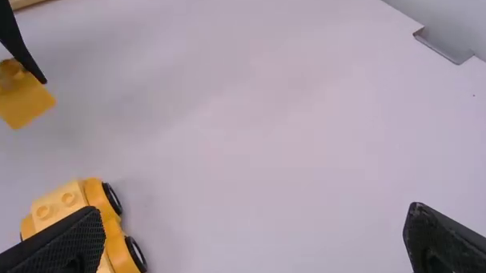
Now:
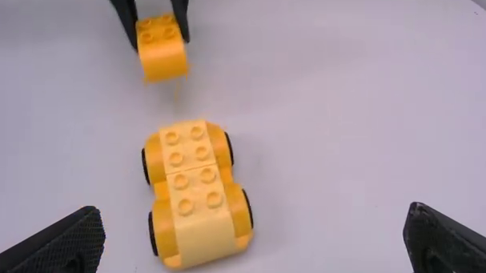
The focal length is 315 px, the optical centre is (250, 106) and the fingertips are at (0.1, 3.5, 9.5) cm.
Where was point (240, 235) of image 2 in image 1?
out of view
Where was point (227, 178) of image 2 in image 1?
[112, 231]
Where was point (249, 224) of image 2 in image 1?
[138, 272]
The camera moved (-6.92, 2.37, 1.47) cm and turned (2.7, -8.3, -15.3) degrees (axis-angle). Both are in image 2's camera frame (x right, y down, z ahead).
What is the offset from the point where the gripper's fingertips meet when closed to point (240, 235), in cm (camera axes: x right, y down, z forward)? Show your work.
Match in image 1: out of view, so can't triangulate
Estimated depth ~ 18.5 cm
Right of the camera = (x - centre x) * depth / focal length = (240 - 250) * 18.5 / 315 = -0.6 cm
Down from the camera = (y - centre y) * depth / focal length = (235 - 106) * 18.5 / 315 = 7.6 cm
Offset = (right, down, depth) - fingertips = (-0.6, 7.6, 18.5) - (0.1, 3.5, 9.5) = (-0.7, 4.1, 9.0) cm
Would the fingertips close on that exact spot? no
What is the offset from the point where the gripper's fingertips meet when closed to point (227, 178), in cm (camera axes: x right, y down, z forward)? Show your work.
Match in image 1: (112, 231)
Lens distortion: small
Without the rotation = (112, 231) rotated by (-2.7, 8.3, 15.3) degrees = (133, 207)
Disparity in x = 133 - 227 = -94 px
Pixels from centre = 133 - 250 = -117 px
Depth = (focal length * move right - pixels from centre * move ahead) / disparity = (315 * (-6.92) - (-117) * 1.47) / (-94) = (-2179.8 - (-171.99)) / (-94) = -2007.81 / (-94) = 21.4 cm
Right of the camera = (x - centre x) * depth / focal length = (227 - 250) * 21.4 / 315 = -1.6 cm
Down from the camera = (y - centre y) * depth / focal length = (178 - 106) * 21.4 / 315 = 4.9 cm
Offset = (right, down, depth) - fingertips = (-1.6, 4.9, 21.4) - (0.1, 3.5, 9.5) = (-1.7, 1.4, 11.9) cm
Would the fingertips close on that exact spot? no
